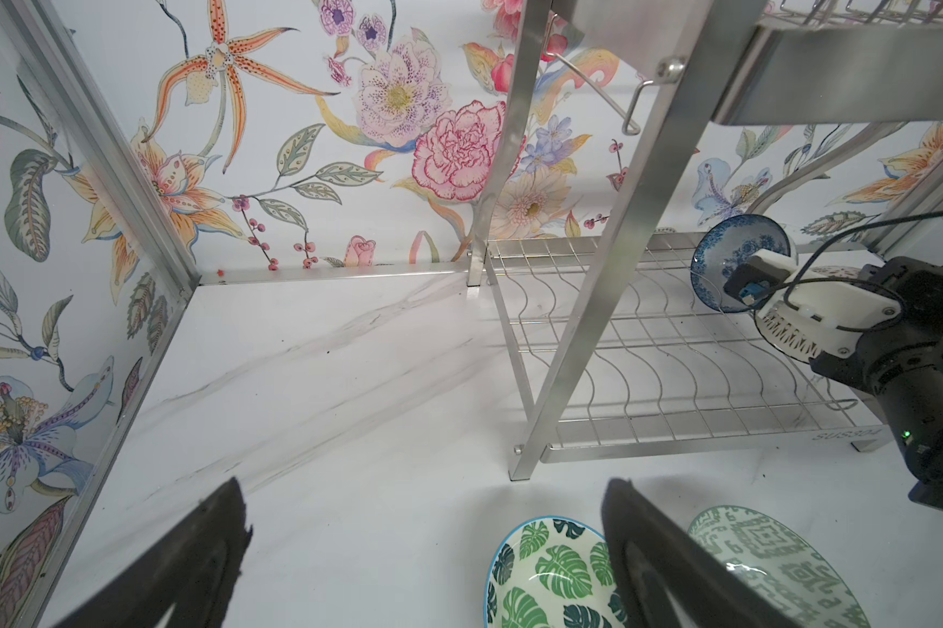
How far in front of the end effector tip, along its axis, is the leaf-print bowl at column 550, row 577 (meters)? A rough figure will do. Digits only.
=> 0.11
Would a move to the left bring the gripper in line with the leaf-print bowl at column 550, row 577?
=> no
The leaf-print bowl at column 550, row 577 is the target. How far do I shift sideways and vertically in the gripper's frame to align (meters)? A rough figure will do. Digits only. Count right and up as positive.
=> [0.11, -0.25]
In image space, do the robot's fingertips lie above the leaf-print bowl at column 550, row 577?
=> yes
